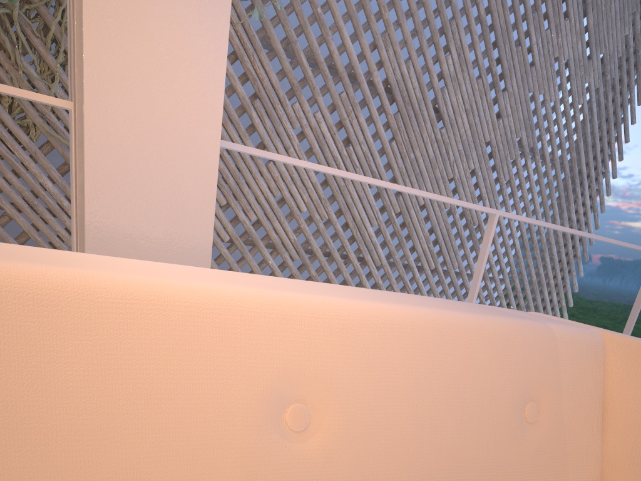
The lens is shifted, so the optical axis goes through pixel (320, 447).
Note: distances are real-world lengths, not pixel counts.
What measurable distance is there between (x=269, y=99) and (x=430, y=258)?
1.24m

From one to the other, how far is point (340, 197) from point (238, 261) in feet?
1.95

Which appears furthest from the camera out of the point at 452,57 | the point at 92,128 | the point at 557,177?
the point at 557,177

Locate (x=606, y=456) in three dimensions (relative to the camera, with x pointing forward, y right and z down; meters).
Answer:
(0.53, 0.30, 0.01)

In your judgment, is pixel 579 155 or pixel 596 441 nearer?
pixel 596 441

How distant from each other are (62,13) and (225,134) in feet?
2.07

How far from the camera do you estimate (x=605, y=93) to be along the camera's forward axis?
3409mm

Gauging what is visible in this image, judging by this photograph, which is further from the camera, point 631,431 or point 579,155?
point 579,155

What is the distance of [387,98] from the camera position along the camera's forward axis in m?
2.43

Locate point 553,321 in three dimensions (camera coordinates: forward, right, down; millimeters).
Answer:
(519, 235, -127)

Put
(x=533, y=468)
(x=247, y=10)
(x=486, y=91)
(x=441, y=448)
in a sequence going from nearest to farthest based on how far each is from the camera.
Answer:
1. (x=441, y=448)
2. (x=533, y=468)
3. (x=247, y=10)
4. (x=486, y=91)

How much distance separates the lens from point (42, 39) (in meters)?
1.68

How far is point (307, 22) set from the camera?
209 centimetres

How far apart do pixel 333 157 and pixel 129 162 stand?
2.12m

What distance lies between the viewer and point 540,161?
3.16 metres

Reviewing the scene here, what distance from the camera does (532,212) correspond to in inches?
134

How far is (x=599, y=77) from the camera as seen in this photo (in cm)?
316

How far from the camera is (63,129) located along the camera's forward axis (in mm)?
1791

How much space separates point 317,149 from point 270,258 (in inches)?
20.5

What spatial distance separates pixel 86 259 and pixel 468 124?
305 centimetres

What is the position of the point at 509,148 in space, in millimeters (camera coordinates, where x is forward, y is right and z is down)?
(2988, 1095, -1737)

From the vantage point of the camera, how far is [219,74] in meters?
0.58

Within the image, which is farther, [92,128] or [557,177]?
[557,177]
